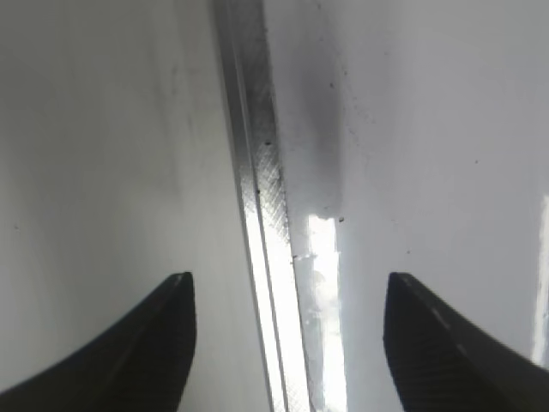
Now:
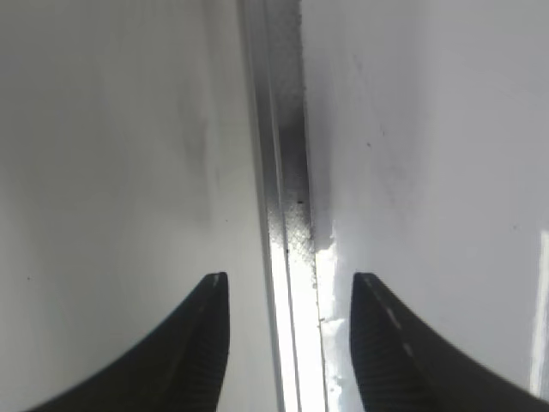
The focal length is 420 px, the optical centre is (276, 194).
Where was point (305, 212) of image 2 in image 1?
[274, 153]
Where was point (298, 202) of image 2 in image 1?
[266, 143]
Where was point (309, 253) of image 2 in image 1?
[280, 194]
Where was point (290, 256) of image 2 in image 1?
[262, 197]
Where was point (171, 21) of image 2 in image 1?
out of view
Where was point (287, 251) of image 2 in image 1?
[259, 192]
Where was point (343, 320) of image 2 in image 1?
[315, 257]
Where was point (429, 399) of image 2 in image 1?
on the gripper
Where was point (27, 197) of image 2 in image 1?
[11, 145]
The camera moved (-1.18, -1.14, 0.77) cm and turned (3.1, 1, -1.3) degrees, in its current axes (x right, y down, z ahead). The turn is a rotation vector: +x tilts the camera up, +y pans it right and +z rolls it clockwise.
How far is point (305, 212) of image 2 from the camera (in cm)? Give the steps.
Match in image 1: (274, 153)
Lens distortion: small
Without the rotation = (274, 153) rotated by (-3.1, -1, 1.3) degrees = (267, 176)
Shift in x = 267 - 305 = -38 px
Pixels from centre = 267 - 276 = -9 px
Depth = (focal length * move right - pixels from centre * move ahead) / shift = (420 * (-1.18) - (-9) * 0.77) / (-38) = (-495.6 - (-6.93)) / (-38) = -488.67 / (-38) = 12.9 cm
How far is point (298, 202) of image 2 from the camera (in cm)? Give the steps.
Match in image 1: (266, 143)
Lens distortion: small
Without the rotation = (266, 143) rotated by (-3.1, -1, 1.3) degrees = (260, 166)
Shift in x = 260 - 298 = -38 px
Pixels from centre = 260 - 276 = -16 px
Depth = (focal length * move right - pixels from centre * move ahead) / shift = (420 * (-1.18) - (-16) * 0.77) / (-38) = (-495.6 - (-12.32)) / (-38) = -483.28 / (-38) = 12.7 cm
